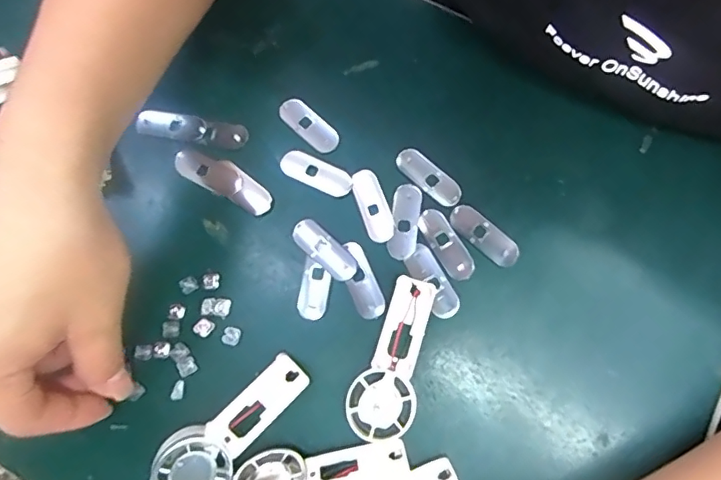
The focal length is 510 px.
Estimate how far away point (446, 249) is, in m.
0.330
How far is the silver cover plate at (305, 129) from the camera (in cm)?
35.7
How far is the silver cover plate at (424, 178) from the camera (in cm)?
34.5
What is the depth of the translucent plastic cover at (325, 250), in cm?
33.2
